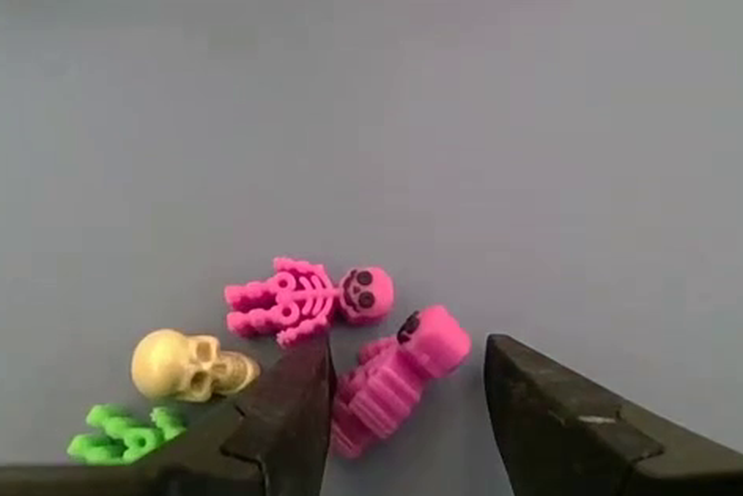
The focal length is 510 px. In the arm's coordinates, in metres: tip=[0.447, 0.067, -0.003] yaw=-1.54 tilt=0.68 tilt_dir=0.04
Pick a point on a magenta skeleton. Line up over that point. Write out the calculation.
Magenta skeleton: pixel (395, 380)
Where the gripper would land: (402, 372)
Error right in the picture ~ -0.002 m
Error up in the picture ~ -0.003 m
Picture right, in the arm's axes = (cos(yaw), sin(yaw)) = (cos(-1.54), sin(-1.54)) = (0.031, -1.000)
Picture up, in the arm's axes = (-sin(yaw), cos(yaw)) = (1.000, 0.031)
Move = error right * picture right + error up * picture up = -0.002 * (0.031, -1.000) + (-0.003) * (1.000, 0.031) = (-0.003, 0.002) m
Target = tip + move = (0.447, 0.067) + (-0.003, 0.002) = (0.444, 0.069) m
Length of the move = sqrt((-0.003)**2 + 0.002**2) = 0.004 m
Already lined up (within 0.02 m)? 0.004 < 0.02, so yes
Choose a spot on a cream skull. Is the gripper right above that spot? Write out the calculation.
Cream skull: pixel (191, 366)
Where the gripper would land: (402, 372)
Error right in the picture ~ -0.041 m
Error up in the picture ~ -0.001 m
Picture right, in the arm's axes = (cos(yaw), sin(yaw)) = (cos(-1.54), sin(-1.54)) = (0.031, -1.000)
Picture up, in the arm's axes = (-sin(yaw), cos(yaw)) = (1.000, 0.031)
Move = error right * picture right + error up * picture up = -0.041 * (0.031, -1.000) + (-0.001) * (1.000, 0.031) = (-0.002, 0.041) m
Target = tip + move = (0.447, 0.067) + (-0.002, 0.041) = (0.445, 0.108) m
Length of the move = sqrt((-0.002)**2 + 0.041**2) = 0.041 m
Lined up (within 0.02 m)? 0.041 >= 0.02, so no
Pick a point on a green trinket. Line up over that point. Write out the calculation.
Green trinket: pixel (126, 436)
Where the gripper would land: (402, 372)
Error right in the picture ~ -0.053 m
Error up in the picture ~ -0.014 m
Picture right, in the arm's axes = (cos(yaw), sin(yaw)) = (cos(-1.54), sin(-1.54)) = (0.031, -1.000)
Picture up, in the arm's axes = (-sin(yaw), cos(yaw)) = (1.000, 0.031)
Move = error right * picture right + error up * picture up = -0.053 * (0.031, -1.000) + (-0.014) * (1.000, 0.031) = (-0.016, 0.053) m
Target = tip + move = (0.447, 0.067) + (-0.016, 0.053) = (0.431, 0.120) m
Length of the move = sqrt((-0.016)**2 + 0.053**2) = 0.055 m
Already lined up (within 0.02 m)? 0.055 >= 0.02, so no
